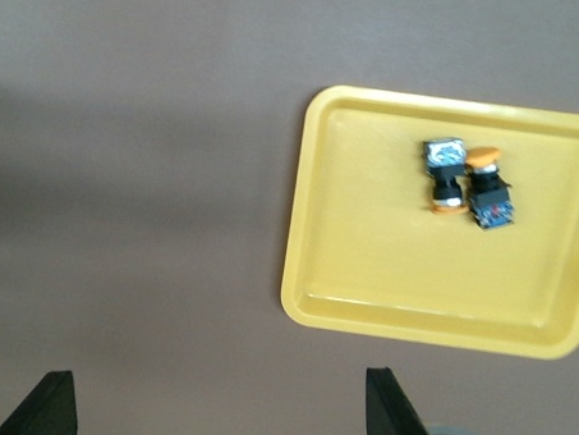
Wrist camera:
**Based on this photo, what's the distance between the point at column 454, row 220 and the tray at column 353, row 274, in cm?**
12.5 cm

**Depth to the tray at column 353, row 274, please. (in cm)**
57.2 cm

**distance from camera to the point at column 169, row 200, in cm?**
54.8 cm

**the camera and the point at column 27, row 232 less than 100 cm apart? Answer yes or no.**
yes

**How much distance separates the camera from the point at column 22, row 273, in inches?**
22.5 in

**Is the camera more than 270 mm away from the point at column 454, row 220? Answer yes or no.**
yes

